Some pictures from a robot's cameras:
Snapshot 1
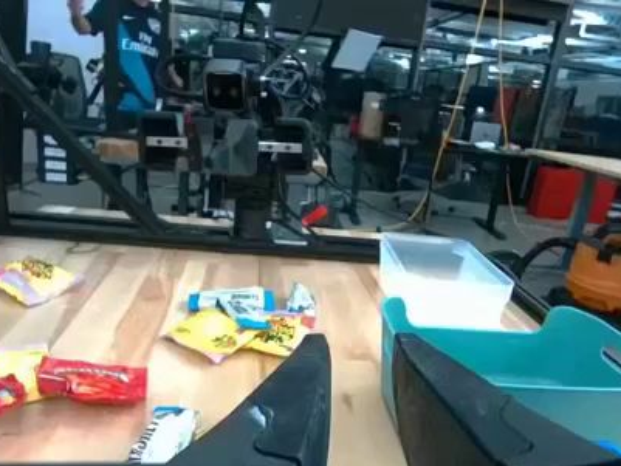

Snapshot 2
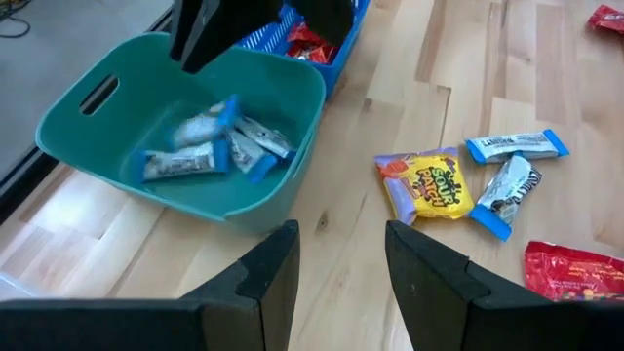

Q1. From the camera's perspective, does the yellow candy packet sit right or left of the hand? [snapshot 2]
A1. right

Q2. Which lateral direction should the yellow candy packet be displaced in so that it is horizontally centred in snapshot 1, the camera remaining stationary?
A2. right

